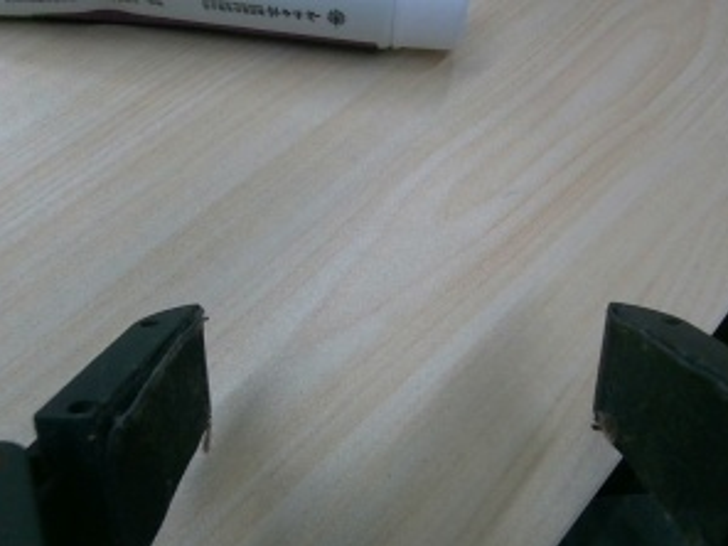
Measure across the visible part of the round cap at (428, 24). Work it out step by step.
Real size ≈ 1.9 cm
Opposite edges: (394, 24), (463, 24)
Size in the image = 463 − 394 = 69 px
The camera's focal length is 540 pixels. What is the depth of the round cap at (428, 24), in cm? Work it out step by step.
Depth = focal length × real size ÷ size in the image = 540 × 1.9 ÷ 69 = 14.9 cm
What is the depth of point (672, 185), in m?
0.144
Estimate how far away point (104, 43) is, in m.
0.159
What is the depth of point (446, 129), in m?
0.149
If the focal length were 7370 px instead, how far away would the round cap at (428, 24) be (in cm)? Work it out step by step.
Depth = focal length × real size ÷ size in the image = 7370 × 1.9 ÷ 69 = 202.9 cm
